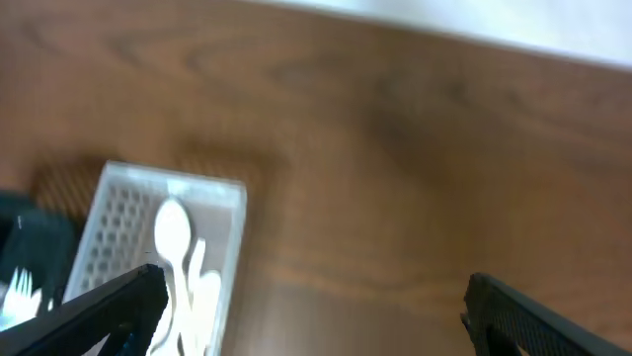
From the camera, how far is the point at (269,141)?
37.9 cm from the camera.
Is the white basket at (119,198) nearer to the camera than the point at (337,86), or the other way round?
The white basket at (119,198).
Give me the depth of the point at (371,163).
Close to 38.1 cm.
